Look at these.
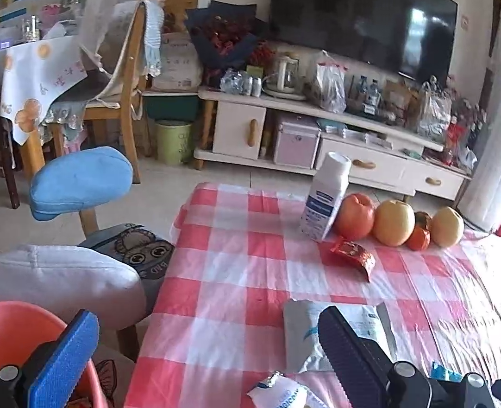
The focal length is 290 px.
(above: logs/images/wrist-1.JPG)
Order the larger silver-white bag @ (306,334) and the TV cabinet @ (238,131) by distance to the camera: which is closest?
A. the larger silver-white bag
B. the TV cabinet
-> A.
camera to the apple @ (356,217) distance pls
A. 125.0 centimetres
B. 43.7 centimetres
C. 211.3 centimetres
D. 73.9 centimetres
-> B.
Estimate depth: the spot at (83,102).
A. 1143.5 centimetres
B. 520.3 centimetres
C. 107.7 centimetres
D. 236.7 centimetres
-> C.
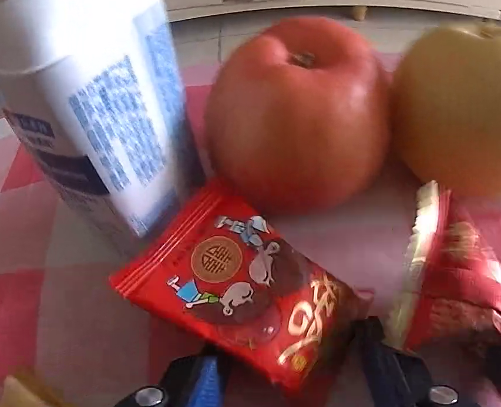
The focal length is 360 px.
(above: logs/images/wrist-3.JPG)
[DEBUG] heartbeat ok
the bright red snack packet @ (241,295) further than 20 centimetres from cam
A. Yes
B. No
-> B.
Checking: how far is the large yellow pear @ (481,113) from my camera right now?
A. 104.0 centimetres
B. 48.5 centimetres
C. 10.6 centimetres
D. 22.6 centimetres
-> C.
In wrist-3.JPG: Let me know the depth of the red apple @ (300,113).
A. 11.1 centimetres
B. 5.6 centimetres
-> A.
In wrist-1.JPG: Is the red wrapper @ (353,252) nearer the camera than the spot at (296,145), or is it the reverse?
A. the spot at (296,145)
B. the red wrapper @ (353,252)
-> B.
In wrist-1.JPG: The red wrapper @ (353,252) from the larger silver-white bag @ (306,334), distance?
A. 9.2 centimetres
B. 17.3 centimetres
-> B.
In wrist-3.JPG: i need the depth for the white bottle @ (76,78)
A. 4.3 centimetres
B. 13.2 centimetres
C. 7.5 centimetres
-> C.
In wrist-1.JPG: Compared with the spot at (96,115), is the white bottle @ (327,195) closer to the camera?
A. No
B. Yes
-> B.
